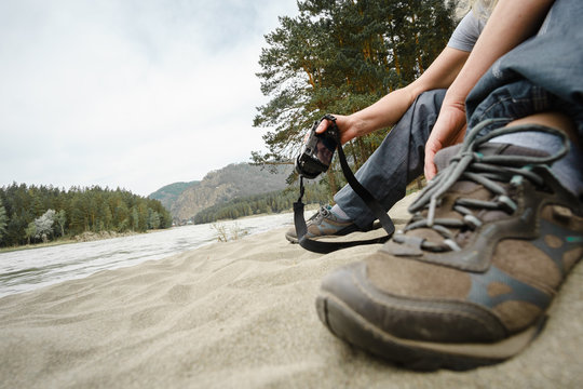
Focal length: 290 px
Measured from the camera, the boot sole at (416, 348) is 22.5 centimeters away.
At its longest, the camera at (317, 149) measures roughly 12.8 centimeters.
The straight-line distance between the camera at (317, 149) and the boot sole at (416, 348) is 39.7 centimeters.
